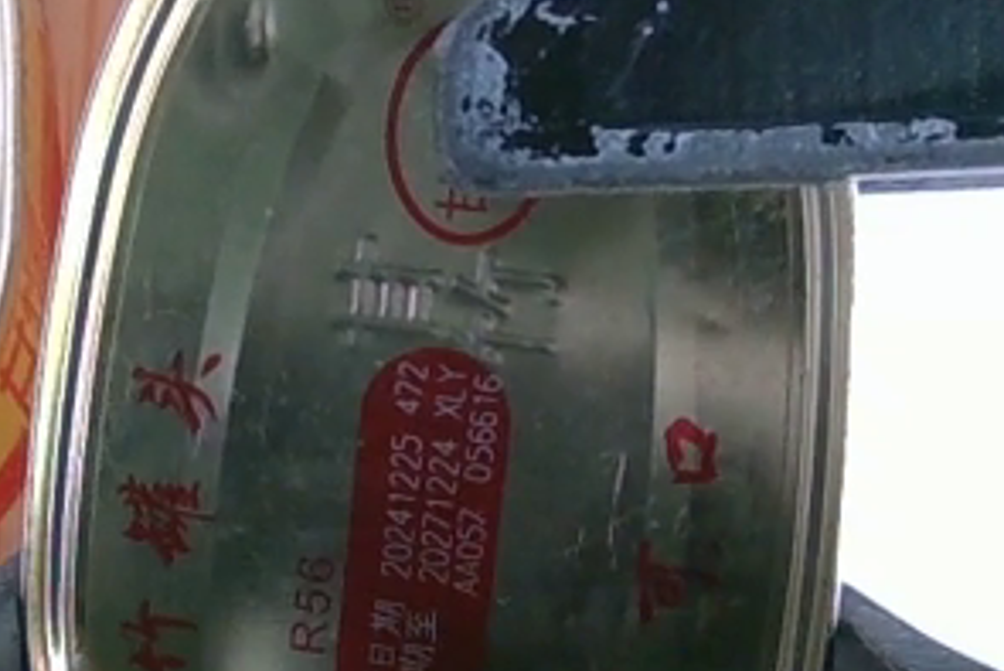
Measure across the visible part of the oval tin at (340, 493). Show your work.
Real size: about 7.5 cm
Edge pixels: (35, 480), (833, 516)
Size in the image = sqrt((833 - 35)^2 + (516 - 480)^2) = 799 px
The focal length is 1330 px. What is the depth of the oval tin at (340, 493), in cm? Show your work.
Distance = focal length * real size / size in the image = 1330 * 7.5 / 799 = 12.5 cm
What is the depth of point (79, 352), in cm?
12.7
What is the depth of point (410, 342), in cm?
13.2
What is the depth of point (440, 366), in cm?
13.1
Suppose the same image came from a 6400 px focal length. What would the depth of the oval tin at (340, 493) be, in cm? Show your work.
Distance = focal length * real size / size in the image = 6400 * 7.5 / 799 = 60.1 cm
